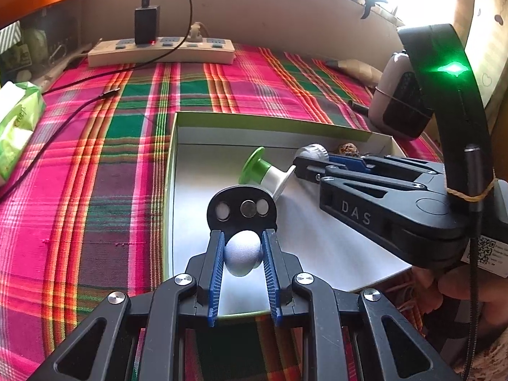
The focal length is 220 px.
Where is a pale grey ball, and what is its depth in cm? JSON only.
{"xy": [242, 253], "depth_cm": 10.6}
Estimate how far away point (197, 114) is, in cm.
16.9
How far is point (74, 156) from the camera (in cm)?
16.0
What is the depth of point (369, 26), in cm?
41.5
